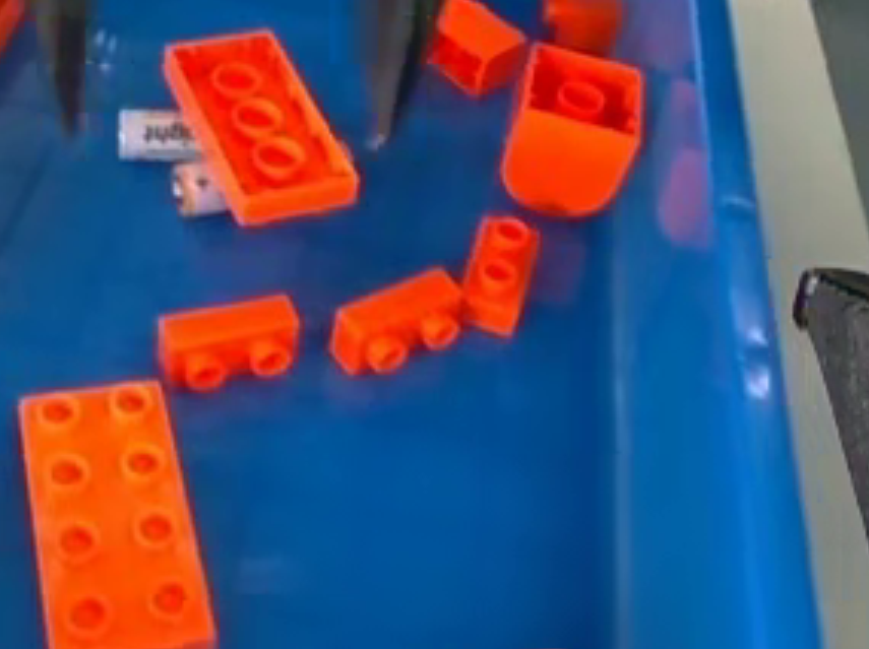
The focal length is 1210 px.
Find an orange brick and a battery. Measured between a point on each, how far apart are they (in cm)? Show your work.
Orange brick: at (129, 604), depth ≈ 22.2 cm
Battery: at (153, 135), depth ≈ 30.8 cm
Difference in the image plane ≈ 9.3 cm
Depth difference = 30.8 - 22.2 = 8.6 cm
Total distance = √(difference in the image plane² + depth difference²) = √(9.3² + 8.6²) = 12.7 cm
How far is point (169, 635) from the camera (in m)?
0.218
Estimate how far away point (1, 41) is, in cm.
33.3
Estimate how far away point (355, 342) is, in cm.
26.8
